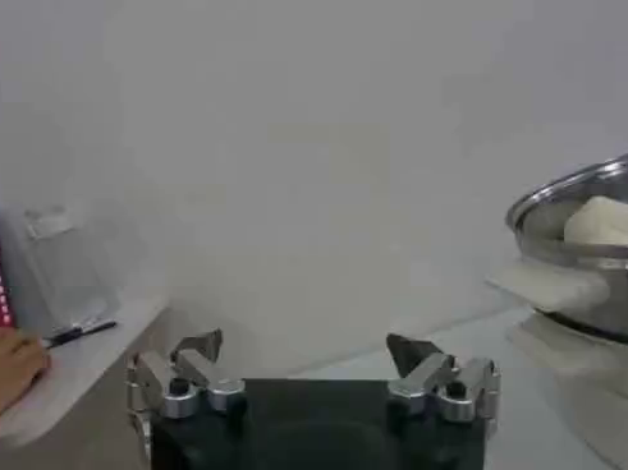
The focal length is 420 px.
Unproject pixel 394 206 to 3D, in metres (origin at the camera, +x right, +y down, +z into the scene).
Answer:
(0.124, -0.045, 0.668)

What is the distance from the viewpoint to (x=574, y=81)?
2.021 ft

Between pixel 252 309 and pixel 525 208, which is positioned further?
pixel 252 309

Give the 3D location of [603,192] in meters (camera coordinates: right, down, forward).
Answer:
(0.308, -0.046, 0.471)

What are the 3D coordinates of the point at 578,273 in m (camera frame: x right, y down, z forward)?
(0.190, 0.028, 0.315)

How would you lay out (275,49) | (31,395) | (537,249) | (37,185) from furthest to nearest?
1. (37,185)
2. (275,49)
3. (31,395)
4. (537,249)

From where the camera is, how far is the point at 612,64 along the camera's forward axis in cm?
60.3

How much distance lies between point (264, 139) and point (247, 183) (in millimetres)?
73

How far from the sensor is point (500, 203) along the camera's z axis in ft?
2.180

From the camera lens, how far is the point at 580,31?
59.9cm

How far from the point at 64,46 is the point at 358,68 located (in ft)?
1.492

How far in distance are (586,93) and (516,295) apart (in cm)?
43.7

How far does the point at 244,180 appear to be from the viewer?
66.3cm

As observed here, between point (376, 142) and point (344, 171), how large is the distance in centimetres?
6.5

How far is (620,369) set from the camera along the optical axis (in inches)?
12.66

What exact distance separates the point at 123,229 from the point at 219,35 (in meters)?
0.346

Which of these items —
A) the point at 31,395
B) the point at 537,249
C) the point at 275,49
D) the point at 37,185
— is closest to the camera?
the point at 537,249

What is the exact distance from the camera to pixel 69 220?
656mm

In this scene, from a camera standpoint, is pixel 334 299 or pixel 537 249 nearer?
pixel 537 249

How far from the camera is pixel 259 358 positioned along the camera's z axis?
734mm

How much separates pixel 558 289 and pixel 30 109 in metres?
0.757

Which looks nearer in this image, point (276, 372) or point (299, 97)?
point (299, 97)

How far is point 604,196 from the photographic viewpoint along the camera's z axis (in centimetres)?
47.0
